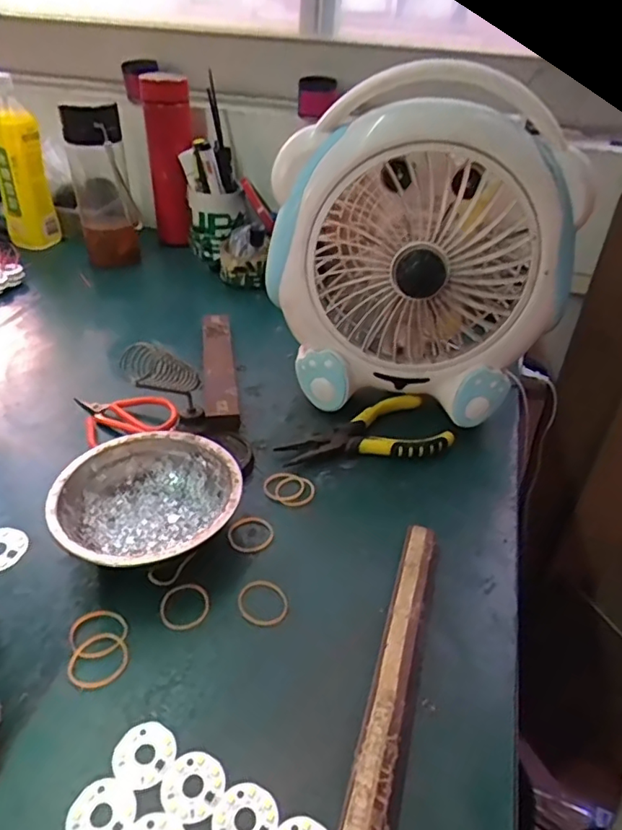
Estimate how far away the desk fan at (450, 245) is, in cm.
51.0
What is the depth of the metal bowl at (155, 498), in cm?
40.6
